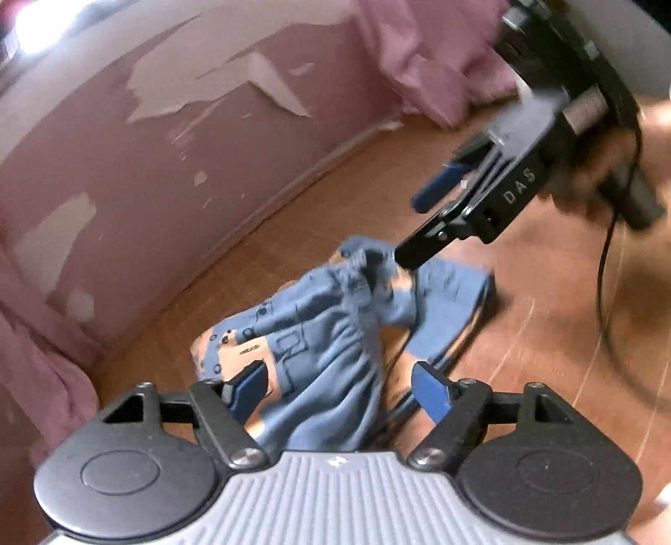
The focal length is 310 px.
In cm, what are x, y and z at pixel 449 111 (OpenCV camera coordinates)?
(21.9, -36.0, 51.9)

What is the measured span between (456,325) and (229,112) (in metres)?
0.567

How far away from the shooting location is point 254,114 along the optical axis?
0.543 meters

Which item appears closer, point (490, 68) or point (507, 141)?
point (507, 141)

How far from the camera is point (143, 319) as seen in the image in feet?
1.595

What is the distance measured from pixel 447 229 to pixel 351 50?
29.25 inches

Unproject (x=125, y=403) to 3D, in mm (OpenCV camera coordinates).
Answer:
(-64, 33, 74)

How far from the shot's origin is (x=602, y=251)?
199 millimetres

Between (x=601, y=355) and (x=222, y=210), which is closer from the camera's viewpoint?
(x=601, y=355)

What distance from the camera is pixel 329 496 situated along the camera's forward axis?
0.161 feet

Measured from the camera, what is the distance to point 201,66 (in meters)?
0.445

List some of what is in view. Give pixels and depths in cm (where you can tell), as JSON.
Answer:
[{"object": "wooden floor", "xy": [524, 336], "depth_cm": 19.0}, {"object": "pink wall", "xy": [126, 176], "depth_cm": 43.7}, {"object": "blue pants", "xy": [327, 331]}, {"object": "black cable", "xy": [601, 268]}]

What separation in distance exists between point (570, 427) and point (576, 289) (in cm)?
18.3

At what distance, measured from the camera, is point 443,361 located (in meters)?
0.203

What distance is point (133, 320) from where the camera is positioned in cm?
50.8

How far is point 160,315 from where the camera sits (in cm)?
46.4

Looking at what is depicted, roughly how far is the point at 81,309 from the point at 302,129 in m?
0.585

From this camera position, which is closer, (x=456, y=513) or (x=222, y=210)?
(x=456, y=513)
